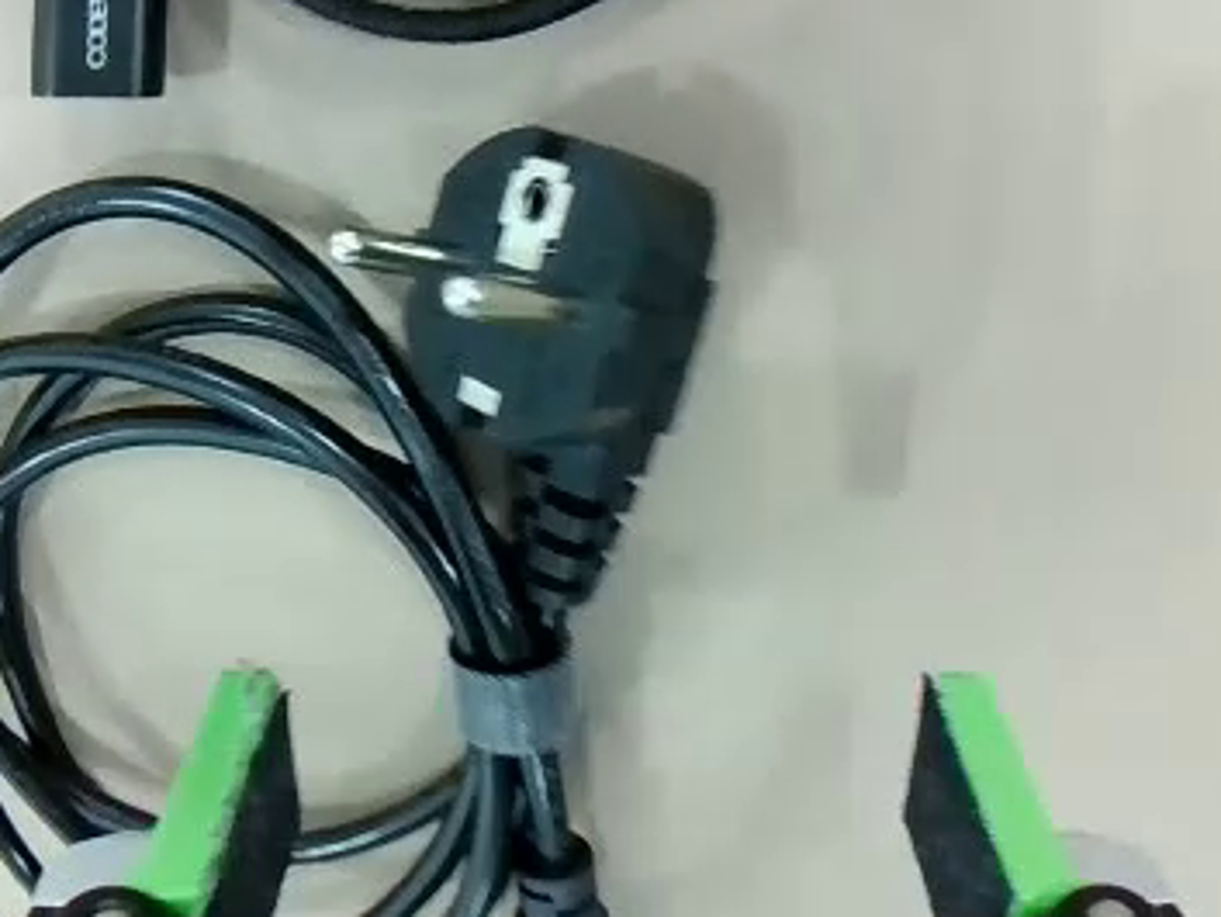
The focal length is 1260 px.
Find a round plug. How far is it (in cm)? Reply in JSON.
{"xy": [562, 261], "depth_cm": 13.8}
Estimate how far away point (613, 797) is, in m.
0.199
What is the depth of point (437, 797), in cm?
20.0
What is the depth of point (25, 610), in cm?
20.6
